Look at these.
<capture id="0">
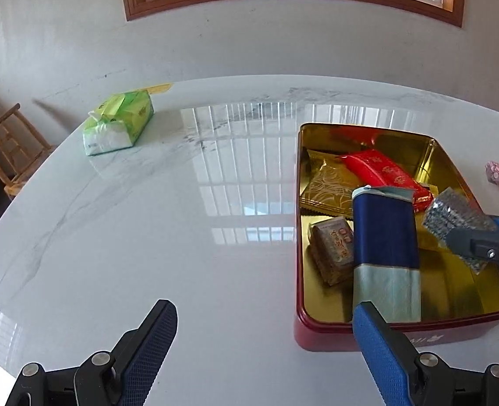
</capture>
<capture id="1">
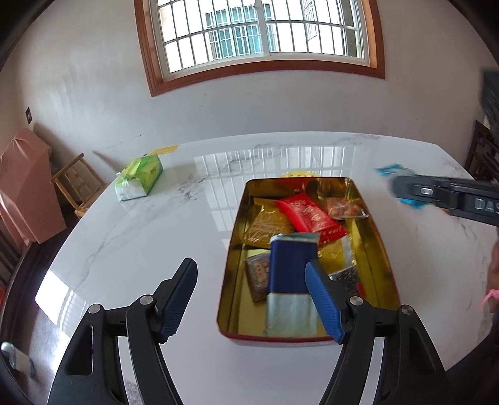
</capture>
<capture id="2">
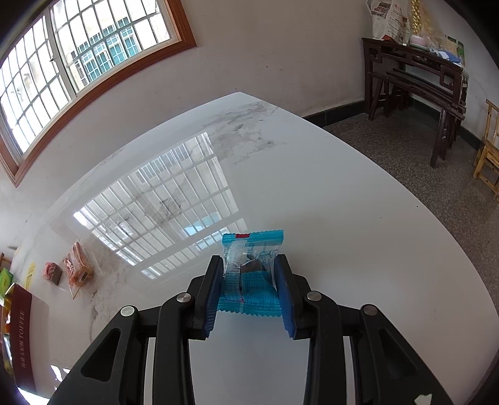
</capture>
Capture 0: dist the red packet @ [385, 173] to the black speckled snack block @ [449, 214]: 108 millimetres
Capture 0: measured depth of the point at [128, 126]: 390 millimetres
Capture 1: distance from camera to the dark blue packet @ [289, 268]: 190 millimetres
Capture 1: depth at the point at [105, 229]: 345 millimetres
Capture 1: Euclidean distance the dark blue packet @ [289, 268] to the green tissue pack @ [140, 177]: 395 millimetres
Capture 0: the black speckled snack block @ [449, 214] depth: 148 millimetres
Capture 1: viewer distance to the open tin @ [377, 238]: 191 millimetres
